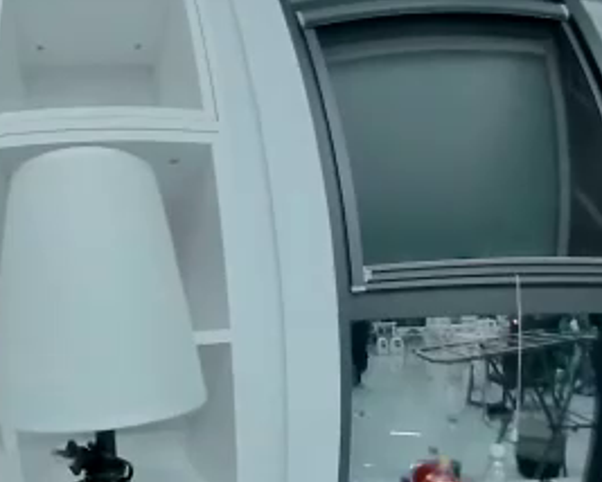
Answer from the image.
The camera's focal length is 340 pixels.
pixel (287,120) or pixel (59,316) in front:
Pixel (59,316).
farther one between pixel (186,408) and pixel (323,435):
Pixel (323,435).
farther one between the lamp located at (89,291) and pixel (219,192):
Pixel (219,192).
camera depth of pixel (301,420):
56.2 cm.
